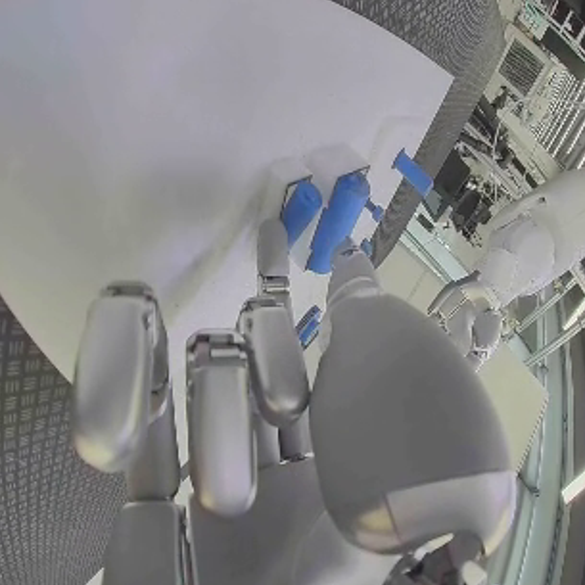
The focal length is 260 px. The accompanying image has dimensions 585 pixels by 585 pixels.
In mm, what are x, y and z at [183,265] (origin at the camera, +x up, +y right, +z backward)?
(10, -50, -114)

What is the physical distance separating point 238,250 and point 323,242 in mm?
56

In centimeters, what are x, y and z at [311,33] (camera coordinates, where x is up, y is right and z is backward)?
(8.5, 0.5, -8.6)

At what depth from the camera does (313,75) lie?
0.102m

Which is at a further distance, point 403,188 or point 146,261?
point 403,188

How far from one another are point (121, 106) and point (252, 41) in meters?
0.045

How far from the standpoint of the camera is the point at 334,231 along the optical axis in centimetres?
15.9

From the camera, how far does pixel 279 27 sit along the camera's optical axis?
7.6cm

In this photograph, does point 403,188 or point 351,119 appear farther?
point 403,188

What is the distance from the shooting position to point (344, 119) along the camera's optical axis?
13.9cm

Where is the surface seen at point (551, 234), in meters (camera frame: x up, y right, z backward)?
(0.072, 0.364, -0.247)

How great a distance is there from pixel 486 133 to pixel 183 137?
0.849m

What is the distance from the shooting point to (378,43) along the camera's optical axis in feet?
0.379

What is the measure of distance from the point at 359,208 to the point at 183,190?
0.101 metres

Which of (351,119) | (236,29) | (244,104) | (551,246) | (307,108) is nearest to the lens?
(236,29)

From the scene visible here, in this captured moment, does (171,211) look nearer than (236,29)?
No

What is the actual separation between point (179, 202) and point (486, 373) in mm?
1377

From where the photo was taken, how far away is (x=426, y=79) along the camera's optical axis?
188 mm

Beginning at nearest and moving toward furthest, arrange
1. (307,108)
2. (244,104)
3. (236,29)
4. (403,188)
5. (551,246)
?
(236,29) < (244,104) < (307,108) < (551,246) < (403,188)

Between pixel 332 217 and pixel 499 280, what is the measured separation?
30.4cm

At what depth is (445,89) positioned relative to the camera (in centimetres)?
24.1

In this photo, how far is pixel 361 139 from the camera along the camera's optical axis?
16.8 centimetres

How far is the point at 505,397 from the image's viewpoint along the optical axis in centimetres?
95.9
